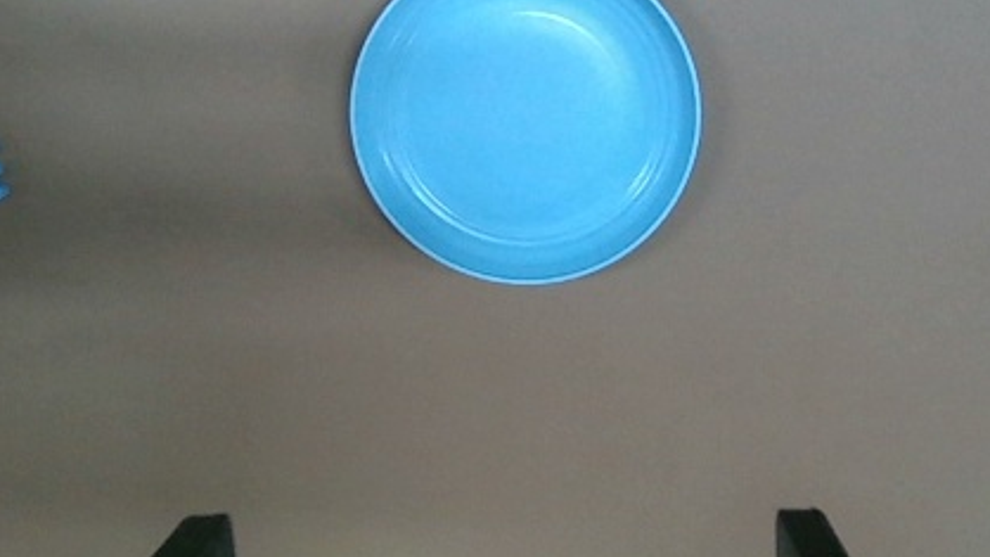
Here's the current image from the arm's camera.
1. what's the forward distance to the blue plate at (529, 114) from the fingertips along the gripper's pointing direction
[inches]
15.0 in
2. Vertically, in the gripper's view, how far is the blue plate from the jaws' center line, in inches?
Up by 2.4 in
